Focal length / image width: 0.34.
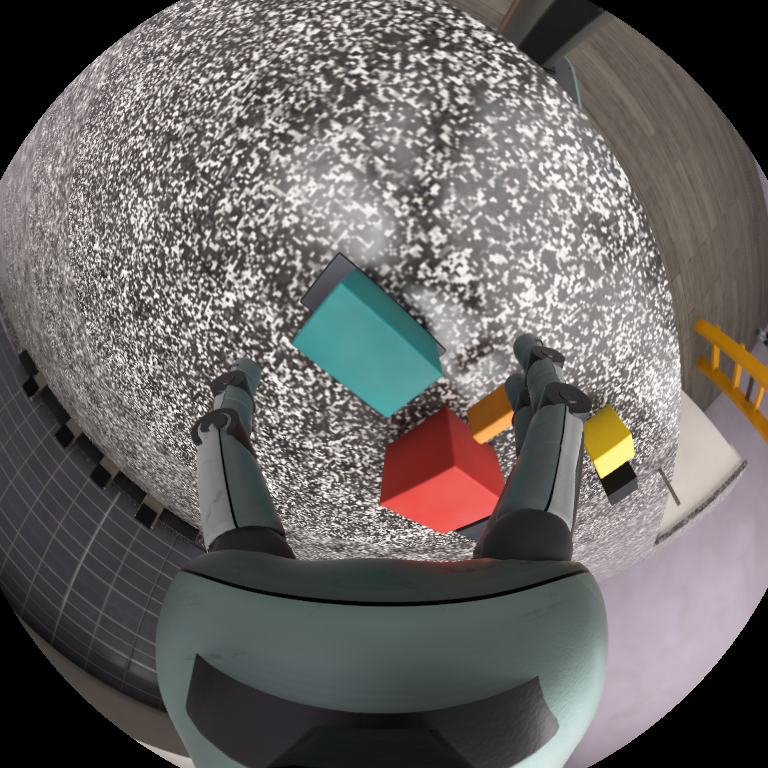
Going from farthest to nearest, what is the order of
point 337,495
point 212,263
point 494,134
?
point 337,495
point 212,263
point 494,134

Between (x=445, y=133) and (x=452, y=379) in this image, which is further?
(x=452, y=379)

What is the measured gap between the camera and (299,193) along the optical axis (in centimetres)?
14.0

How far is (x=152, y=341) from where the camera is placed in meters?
0.216

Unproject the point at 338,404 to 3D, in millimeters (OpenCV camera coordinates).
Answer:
(-42, 19, 239)

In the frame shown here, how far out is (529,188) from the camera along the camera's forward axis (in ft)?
0.403

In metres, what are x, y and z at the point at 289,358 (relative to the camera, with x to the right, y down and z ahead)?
(-0.082, -0.022, 0.216)

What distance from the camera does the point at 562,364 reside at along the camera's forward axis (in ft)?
0.294

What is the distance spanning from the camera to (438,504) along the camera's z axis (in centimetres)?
20.1

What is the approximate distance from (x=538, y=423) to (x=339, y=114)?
0.206 metres

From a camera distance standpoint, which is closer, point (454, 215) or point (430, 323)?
point (454, 215)

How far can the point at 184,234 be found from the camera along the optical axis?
0.501 ft

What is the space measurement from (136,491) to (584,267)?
1.071m

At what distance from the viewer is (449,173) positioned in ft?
0.416

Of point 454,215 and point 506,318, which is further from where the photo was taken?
point 506,318

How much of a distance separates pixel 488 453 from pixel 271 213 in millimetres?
277

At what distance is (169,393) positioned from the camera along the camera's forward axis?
259 millimetres

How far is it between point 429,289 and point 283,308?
11.2 cm

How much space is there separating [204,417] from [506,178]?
8.39 inches

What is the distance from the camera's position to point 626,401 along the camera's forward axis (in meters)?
0.208

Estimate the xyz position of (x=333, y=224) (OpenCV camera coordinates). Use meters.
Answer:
(-0.034, -0.108, 0.153)

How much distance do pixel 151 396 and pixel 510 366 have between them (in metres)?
0.441

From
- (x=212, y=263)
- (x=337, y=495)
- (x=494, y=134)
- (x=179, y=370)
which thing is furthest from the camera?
(x=337, y=495)
